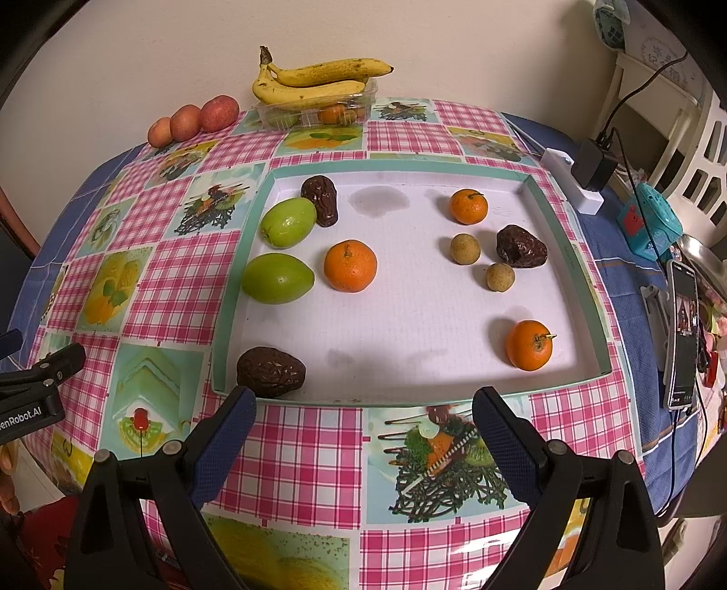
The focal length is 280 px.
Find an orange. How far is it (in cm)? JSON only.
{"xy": [349, 265], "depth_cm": 19.1}
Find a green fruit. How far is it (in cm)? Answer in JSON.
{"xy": [273, 277], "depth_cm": 18.9}
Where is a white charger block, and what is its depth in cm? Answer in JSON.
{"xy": [586, 201], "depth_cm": 25.3}
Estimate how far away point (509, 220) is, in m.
0.250
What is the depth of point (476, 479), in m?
0.149
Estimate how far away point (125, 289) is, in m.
0.233
